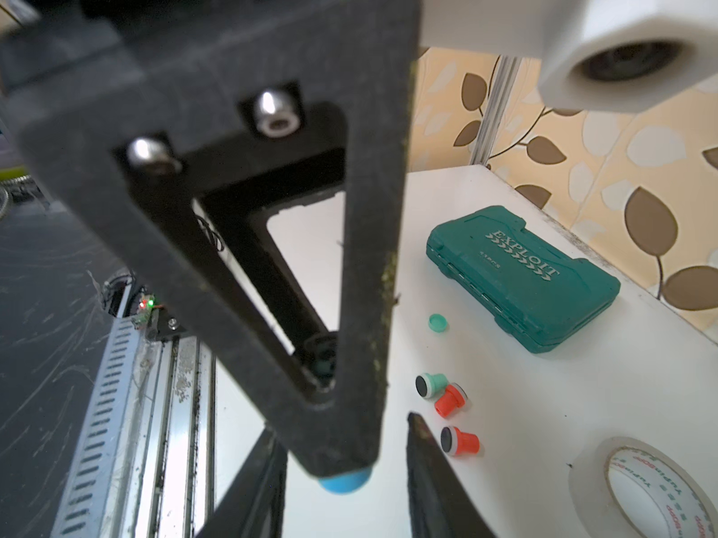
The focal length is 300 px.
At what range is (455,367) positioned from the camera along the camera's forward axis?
40.5cm

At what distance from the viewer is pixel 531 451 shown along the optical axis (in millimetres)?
341

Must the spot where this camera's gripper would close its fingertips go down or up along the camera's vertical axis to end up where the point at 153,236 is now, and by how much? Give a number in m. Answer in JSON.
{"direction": "up", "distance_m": 0.055}

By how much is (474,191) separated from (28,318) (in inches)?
33.36

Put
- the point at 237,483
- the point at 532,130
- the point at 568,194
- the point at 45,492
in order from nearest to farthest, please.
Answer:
1. the point at 237,483
2. the point at 45,492
3. the point at 568,194
4. the point at 532,130

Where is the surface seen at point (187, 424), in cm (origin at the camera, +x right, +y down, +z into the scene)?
(-19.3, 16.3, 33.4)

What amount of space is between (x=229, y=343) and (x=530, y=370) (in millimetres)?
444

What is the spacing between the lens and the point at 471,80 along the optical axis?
76.5cm

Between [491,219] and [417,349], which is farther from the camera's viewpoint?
[491,219]

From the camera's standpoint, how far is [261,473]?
0.073 metres

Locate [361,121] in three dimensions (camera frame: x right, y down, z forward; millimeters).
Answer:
(0, -22, 49)

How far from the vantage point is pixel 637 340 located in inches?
17.86

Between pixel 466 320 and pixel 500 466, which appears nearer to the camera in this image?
pixel 500 466

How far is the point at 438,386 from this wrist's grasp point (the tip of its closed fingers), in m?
0.303

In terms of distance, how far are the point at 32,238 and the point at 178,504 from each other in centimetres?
55.7

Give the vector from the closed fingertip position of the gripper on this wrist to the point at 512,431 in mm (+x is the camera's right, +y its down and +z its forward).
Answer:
(177, 124, 258)

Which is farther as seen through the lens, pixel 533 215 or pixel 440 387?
pixel 533 215

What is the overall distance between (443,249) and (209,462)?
406mm

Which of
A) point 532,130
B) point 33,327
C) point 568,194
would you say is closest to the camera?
point 33,327

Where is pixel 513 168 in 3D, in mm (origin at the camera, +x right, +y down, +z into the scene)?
(388, -238, 776)

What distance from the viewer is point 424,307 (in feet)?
1.551

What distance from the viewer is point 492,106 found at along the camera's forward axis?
80.3cm

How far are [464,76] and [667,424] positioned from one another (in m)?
0.735

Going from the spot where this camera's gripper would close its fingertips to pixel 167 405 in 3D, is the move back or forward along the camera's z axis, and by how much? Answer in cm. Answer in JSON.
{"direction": "forward", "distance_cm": 25.1}

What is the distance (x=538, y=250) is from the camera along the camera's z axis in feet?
1.637

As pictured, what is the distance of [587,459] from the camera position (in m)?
0.337

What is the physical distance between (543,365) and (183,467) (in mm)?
447
